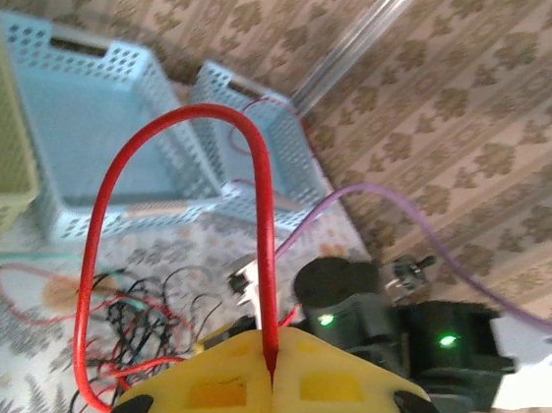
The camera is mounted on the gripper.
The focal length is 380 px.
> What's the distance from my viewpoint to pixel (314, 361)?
74 millimeters
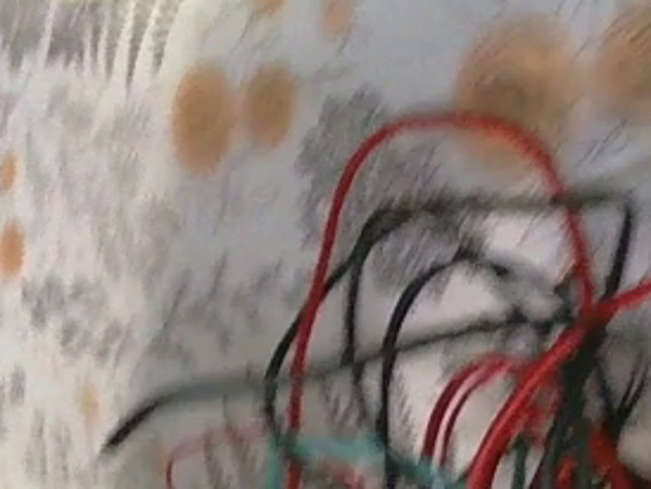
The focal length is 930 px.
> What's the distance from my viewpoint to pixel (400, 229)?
266 millimeters
